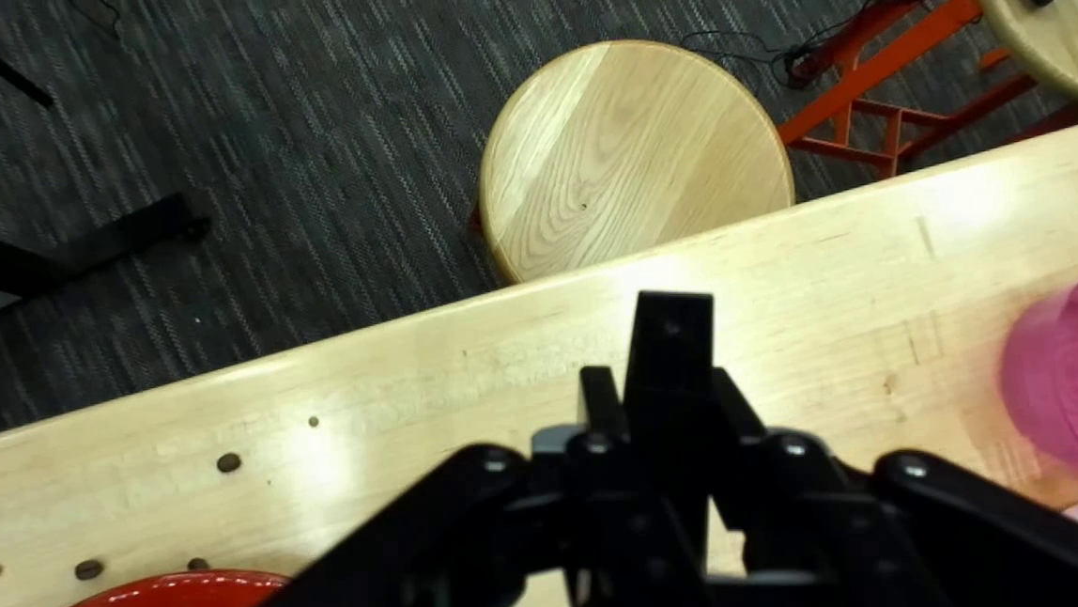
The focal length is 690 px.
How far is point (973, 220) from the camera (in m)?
0.400
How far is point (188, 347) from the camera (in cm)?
131.6
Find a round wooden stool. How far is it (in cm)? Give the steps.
Position in the image: (637, 171)
Endpoints: (479, 188), (759, 105)
Span in pixels = √((759 − 479)² + (188 − 105)²) = 292 px
Physical span ≈ 32.2 cm
Distance from the camera = focal length × physical span ÷ span in pixels = 690 × 32.2 ÷ 292 = 76.1 cm
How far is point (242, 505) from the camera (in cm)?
33.6
